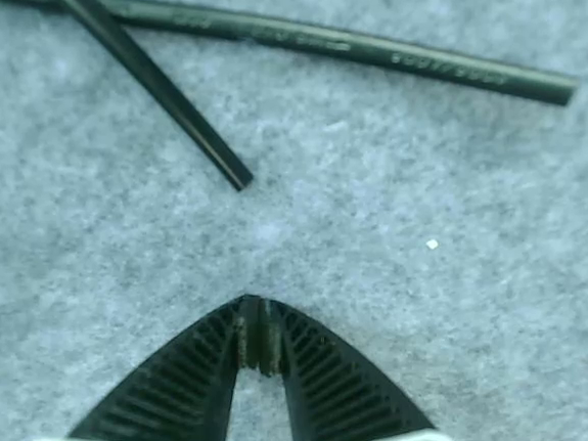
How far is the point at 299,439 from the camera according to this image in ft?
0.271

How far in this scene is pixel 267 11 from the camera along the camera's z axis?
0.280 feet

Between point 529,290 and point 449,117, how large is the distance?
47 millimetres

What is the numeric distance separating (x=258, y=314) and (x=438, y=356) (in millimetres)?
47

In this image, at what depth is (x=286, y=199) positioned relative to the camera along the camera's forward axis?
4.00 inches

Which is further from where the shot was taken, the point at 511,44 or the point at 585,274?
the point at 585,274

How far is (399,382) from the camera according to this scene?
121 mm

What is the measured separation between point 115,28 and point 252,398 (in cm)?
9.5

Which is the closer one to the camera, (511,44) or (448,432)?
(511,44)

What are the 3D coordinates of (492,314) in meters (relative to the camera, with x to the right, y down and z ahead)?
(0.047, 0.023, 0.110)

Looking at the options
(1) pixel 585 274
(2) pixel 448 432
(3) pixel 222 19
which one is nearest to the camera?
(3) pixel 222 19

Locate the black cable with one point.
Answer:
(367,46)

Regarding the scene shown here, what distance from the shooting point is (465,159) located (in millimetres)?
94

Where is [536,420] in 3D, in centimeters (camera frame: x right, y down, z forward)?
(6.5, 5.4, 12.4)

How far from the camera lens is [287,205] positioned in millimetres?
102

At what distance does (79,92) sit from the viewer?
9.3cm

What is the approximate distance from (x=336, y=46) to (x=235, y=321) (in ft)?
0.200

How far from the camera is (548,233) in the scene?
10.1 cm
